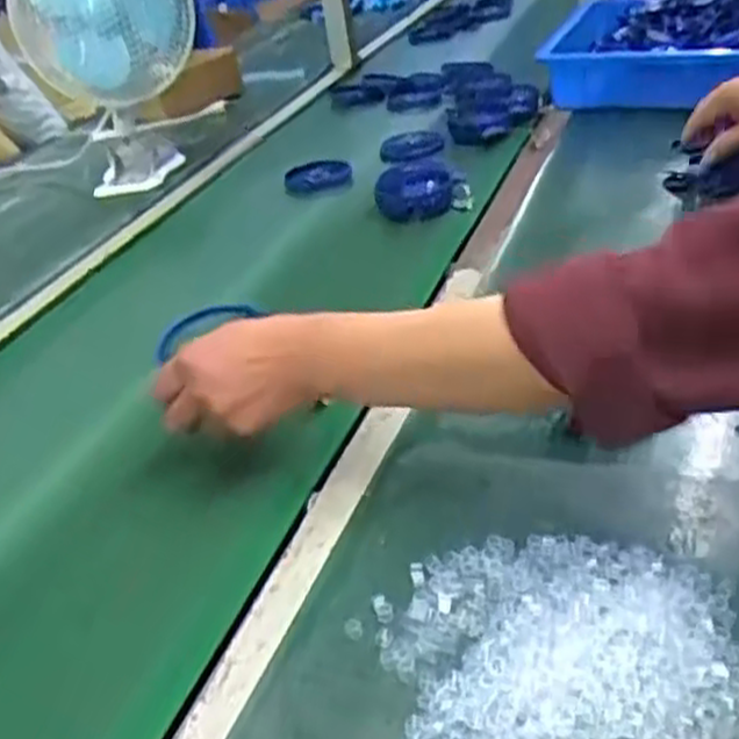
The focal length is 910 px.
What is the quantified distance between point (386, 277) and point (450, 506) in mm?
613

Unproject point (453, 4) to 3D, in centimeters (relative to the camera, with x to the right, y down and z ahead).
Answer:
(18.2, -78.8, 195.8)

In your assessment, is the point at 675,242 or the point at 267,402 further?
the point at 267,402

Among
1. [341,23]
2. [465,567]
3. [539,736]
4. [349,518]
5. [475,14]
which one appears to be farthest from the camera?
[475,14]

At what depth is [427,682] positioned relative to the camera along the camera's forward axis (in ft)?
1.51

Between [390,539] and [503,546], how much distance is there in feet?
0.23

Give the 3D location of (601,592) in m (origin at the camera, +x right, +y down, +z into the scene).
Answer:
(0.123, 0.118, 0.476)

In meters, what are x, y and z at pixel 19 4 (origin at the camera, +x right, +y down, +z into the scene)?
(-0.419, -0.439, 1.127)

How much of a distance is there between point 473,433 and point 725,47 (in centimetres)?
81.3

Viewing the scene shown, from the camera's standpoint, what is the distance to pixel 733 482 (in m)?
0.56

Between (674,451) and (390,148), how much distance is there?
2.511 ft

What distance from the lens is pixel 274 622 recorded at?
0.52 m

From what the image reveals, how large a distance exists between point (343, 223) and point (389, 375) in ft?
1.89

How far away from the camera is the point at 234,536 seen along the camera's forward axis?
70.6 centimetres

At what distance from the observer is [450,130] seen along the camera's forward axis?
3.838 ft

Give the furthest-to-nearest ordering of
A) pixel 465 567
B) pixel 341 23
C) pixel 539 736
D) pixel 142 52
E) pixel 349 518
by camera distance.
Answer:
pixel 341 23, pixel 142 52, pixel 349 518, pixel 465 567, pixel 539 736

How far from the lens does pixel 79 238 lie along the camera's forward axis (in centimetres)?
137.9

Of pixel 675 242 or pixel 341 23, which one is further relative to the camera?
pixel 341 23

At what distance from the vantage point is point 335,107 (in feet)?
4.89

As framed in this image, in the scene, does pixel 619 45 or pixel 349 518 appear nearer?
pixel 349 518

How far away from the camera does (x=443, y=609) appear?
0.50m

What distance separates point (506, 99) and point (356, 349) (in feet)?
2.62

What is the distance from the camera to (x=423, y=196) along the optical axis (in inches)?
39.98
